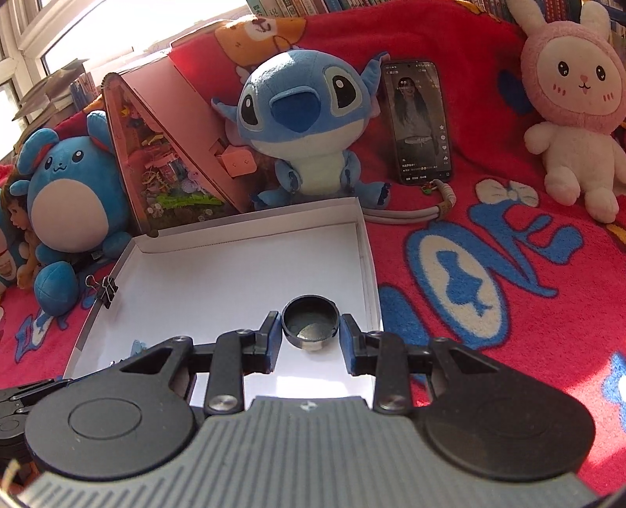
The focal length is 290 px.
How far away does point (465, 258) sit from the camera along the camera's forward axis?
9.68 inches

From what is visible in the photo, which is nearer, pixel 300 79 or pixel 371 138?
pixel 300 79

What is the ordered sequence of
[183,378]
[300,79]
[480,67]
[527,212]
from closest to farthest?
[183,378] < [300,79] < [527,212] < [480,67]

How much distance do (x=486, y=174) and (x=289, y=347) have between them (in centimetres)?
32.3

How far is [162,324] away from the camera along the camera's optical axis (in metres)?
0.267

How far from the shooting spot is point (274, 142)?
0.280 m

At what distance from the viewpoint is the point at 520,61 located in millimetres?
256

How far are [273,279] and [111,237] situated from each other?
0.284 m

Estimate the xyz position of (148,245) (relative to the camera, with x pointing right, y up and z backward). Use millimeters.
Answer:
(-217, 5, -351)

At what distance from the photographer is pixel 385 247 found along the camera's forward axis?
0.281 meters

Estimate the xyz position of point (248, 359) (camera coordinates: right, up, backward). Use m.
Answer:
(-0.021, -0.038, -0.093)

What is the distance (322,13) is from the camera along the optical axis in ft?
1.042

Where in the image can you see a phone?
(420, 121)

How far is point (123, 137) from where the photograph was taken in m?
0.283

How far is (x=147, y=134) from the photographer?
0.989ft

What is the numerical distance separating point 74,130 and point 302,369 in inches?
18.06

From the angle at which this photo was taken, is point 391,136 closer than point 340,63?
No

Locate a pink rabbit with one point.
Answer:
(571, 101)

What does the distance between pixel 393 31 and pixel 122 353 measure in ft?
1.619

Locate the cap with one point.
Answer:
(310, 320)
